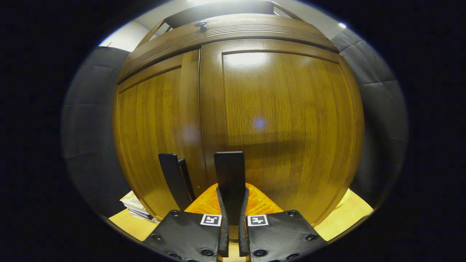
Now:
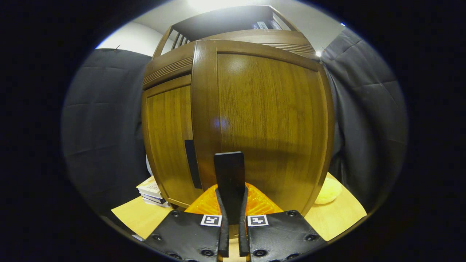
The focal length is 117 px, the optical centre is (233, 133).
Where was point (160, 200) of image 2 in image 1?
[147, 215]
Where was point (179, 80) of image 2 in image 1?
[157, 66]
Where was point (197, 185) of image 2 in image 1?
hidden
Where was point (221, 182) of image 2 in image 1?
on the gripper
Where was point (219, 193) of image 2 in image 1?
on the gripper
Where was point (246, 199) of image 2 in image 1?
on the gripper
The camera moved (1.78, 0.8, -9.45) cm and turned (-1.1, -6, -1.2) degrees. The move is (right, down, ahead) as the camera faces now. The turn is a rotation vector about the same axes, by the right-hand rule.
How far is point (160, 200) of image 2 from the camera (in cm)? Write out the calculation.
In image 1: (147, 215)
Lens distortion: too large to triangulate
Estimated depth ~ 38.6 cm
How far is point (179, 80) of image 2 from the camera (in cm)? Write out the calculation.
In image 1: (157, 66)
Lens distortion: too large to triangulate
Estimated depth ~ 25.9 cm
